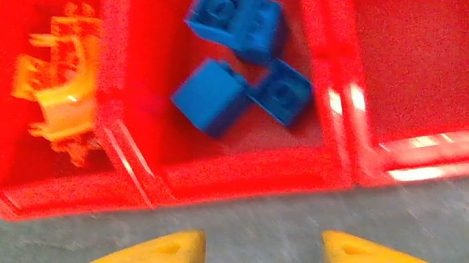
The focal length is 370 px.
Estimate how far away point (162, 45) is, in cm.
25.0
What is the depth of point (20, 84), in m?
0.265
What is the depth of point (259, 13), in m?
0.227
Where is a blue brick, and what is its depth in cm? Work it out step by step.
Position in the image: (212, 98)
Edge pixels: (191, 121), (236, 73)
Apparent span = √((236 - 191)² + (121 - 73)²) = 66 px
Physical span ≈ 4.2 cm
Depth = focal length · physical span / apparent span = 370 · 4.2 / 66 = 23.5 cm
